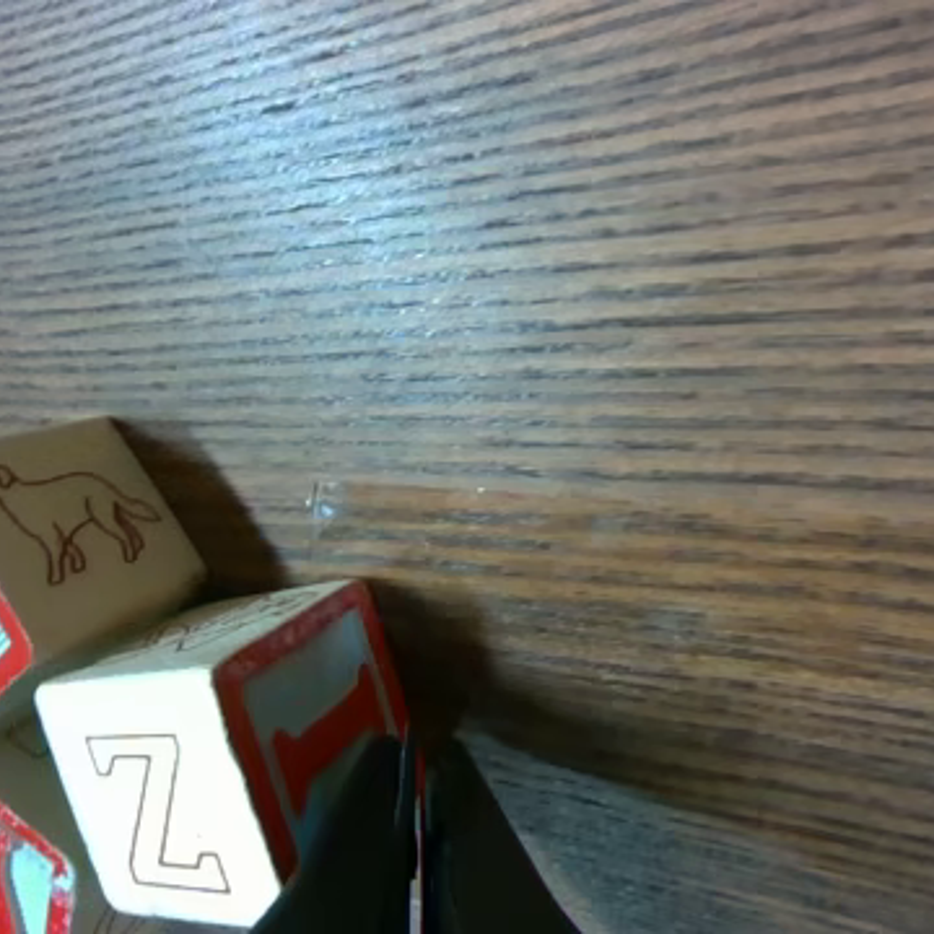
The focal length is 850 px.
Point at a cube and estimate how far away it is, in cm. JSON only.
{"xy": [208, 725], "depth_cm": 8.4}
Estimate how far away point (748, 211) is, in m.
0.08
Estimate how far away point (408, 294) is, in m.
0.10
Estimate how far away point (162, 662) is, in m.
0.09
